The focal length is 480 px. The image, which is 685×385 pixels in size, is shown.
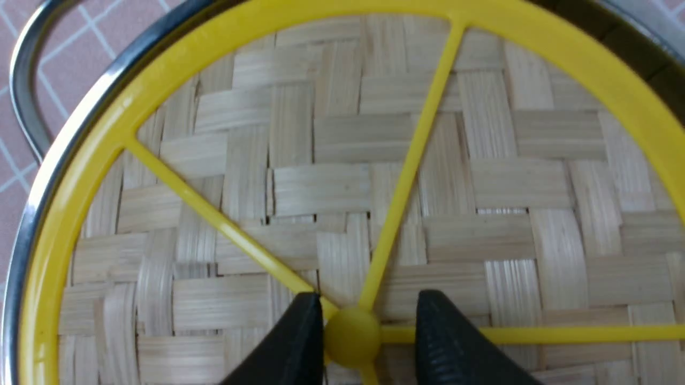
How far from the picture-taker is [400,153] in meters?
0.131

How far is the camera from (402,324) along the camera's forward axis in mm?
126

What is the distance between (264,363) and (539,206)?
8.0 centimetres

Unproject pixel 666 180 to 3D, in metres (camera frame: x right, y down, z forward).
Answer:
(0.082, -0.004, 0.124)

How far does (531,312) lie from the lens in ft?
0.396

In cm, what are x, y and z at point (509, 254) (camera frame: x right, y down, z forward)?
(4.2, 1.5, 12.4)

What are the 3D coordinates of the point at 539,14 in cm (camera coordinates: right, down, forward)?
(5.4, -5.0, 13.3)

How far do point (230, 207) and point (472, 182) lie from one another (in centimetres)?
6.6

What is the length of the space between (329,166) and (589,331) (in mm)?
77

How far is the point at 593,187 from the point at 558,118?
0.78 inches

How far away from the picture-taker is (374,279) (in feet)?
0.419

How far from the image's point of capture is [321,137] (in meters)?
0.135

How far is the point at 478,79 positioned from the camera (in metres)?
0.132

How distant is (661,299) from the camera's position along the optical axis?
0.387 ft

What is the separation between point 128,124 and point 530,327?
12.6 cm

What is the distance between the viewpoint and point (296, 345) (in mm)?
92

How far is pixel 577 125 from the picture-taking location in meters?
0.127

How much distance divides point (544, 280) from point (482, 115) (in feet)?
0.150
